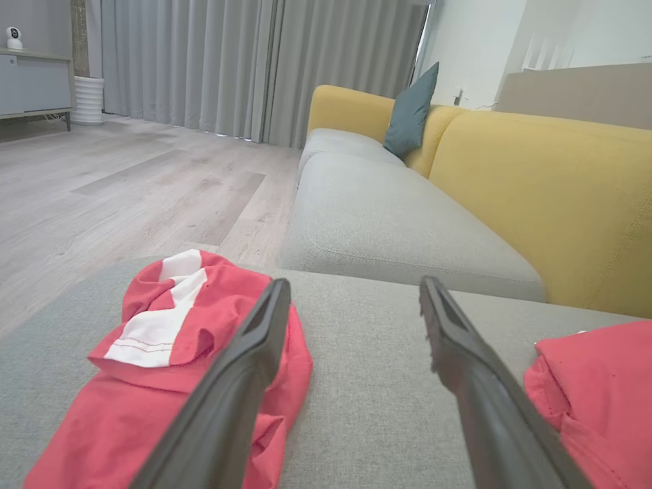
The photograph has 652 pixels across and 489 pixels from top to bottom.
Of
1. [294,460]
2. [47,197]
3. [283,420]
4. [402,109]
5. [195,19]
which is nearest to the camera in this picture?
[283,420]

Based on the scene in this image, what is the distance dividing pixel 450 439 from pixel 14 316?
0.991 m

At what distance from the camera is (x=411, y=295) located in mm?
433

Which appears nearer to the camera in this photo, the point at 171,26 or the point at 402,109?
the point at 402,109

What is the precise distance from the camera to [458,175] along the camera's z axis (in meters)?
1.293

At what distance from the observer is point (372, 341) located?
0.323 meters

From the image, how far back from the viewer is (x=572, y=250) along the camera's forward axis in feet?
2.192

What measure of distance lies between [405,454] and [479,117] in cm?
136.0

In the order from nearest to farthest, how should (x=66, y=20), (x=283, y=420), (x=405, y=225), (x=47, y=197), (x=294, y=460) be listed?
(x=283, y=420)
(x=294, y=460)
(x=405, y=225)
(x=47, y=197)
(x=66, y=20)

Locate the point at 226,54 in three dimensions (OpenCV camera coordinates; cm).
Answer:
(-94.3, -181.4, 329.5)

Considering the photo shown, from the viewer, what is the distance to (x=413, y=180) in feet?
4.229

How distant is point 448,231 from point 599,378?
540mm

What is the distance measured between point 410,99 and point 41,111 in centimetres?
231.6

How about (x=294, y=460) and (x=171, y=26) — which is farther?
(x=171, y=26)

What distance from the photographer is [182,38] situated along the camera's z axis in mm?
3247

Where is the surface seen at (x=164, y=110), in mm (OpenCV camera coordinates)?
(-1612, -1342, 3478)

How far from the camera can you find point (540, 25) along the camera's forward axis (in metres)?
1.545

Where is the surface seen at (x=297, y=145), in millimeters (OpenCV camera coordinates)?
(-292, -1058, 3623)

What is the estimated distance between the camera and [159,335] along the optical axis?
239 millimetres

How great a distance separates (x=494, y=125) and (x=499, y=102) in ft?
2.371

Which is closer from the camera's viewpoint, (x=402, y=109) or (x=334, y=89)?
(x=402, y=109)

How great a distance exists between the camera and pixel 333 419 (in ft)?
0.780

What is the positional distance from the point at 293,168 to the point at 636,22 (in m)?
2.152
